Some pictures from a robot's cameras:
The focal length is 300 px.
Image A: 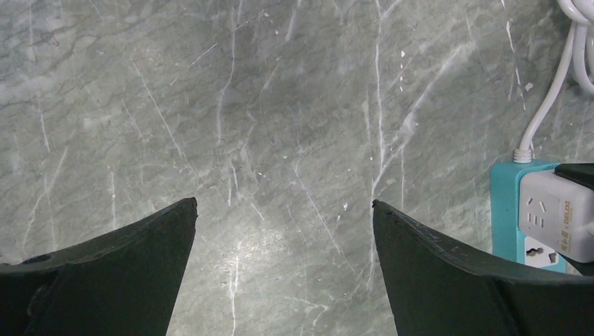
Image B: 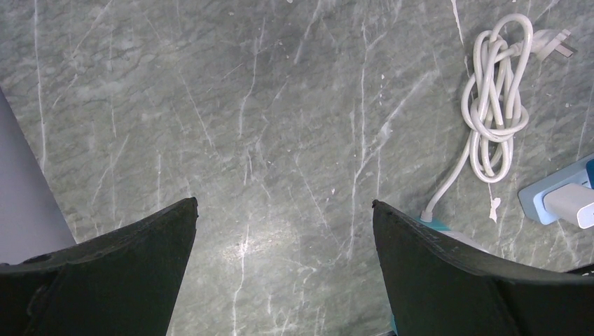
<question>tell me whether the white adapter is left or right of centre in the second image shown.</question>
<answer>right</answer>
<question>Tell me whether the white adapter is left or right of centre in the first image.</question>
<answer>right</answer>
